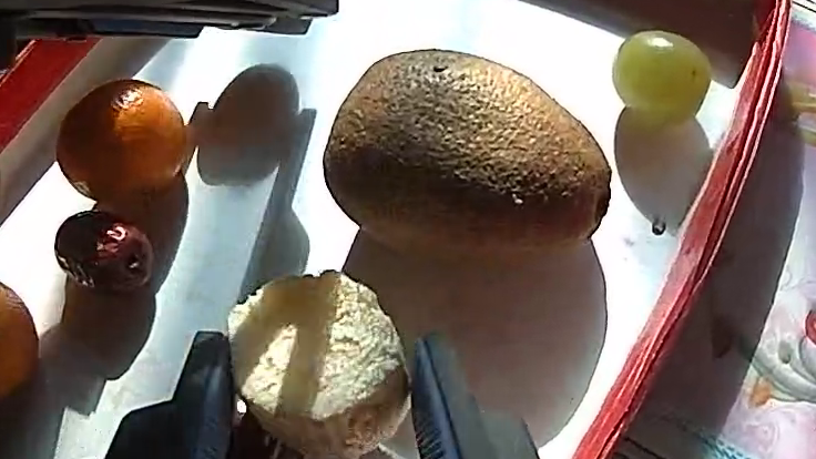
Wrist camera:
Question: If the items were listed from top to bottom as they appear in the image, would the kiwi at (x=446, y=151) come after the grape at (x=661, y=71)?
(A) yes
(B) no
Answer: A

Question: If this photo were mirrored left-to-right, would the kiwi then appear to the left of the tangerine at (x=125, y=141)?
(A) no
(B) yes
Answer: B

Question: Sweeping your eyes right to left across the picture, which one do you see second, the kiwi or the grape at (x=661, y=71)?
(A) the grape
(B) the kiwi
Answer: B

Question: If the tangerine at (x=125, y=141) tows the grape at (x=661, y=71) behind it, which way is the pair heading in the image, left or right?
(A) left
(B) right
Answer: A

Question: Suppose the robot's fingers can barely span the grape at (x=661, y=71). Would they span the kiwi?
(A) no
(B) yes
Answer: A

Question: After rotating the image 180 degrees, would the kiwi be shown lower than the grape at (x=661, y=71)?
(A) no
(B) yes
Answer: A

